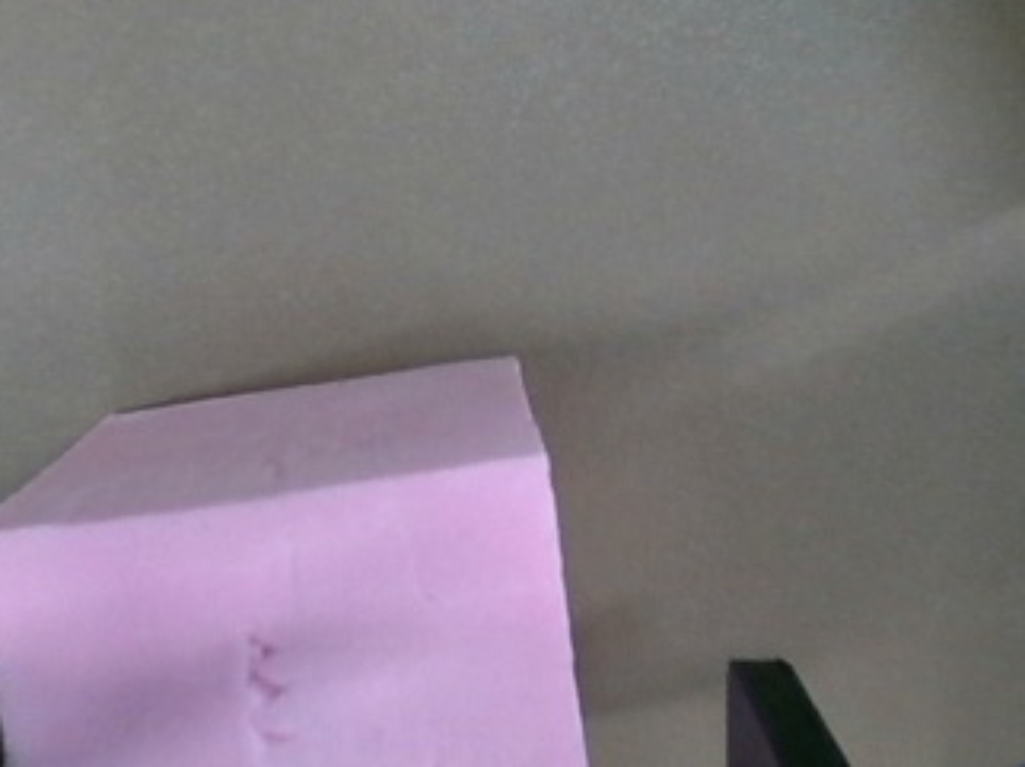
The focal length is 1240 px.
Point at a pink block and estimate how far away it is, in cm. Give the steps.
Pixel: (272, 615)
Endpoints: (8, 745), (569, 665)
Span in pixels = √((569 − 8)² + (745 − 665)²) = 567 px
Real span ≈ 6.1 cm
Depth = focal length × real span ÷ span in pixels = 1240 × 6.1 ÷ 567 = 13.3 cm
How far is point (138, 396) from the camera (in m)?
0.19
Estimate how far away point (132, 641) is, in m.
0.13
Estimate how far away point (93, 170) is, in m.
0.19
